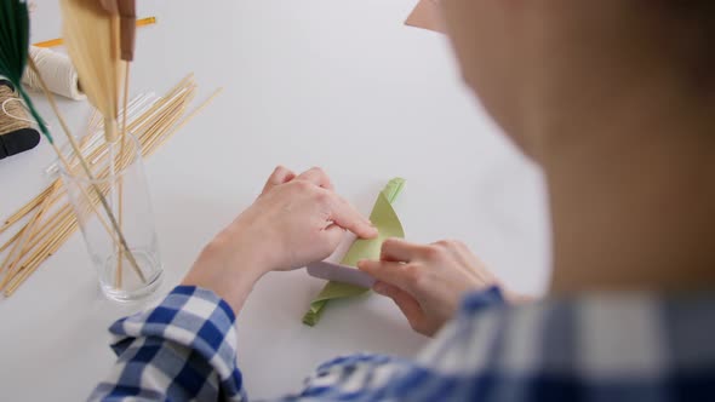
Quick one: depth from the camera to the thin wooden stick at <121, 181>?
About 75.9 centimetres from the camera.
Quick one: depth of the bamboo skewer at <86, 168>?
About 73.0 centimetres from the camera.
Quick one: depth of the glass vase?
About 78.7 centimetres from the camera.
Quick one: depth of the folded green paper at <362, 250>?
About 81.6 centimetres from the camera.
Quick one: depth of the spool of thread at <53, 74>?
About 98.3 centimetres from the camera.
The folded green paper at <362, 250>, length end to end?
I'd guess 15.0 centimetres.
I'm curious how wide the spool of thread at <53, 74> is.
About 4.4 centimetres.
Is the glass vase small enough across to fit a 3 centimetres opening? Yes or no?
No.
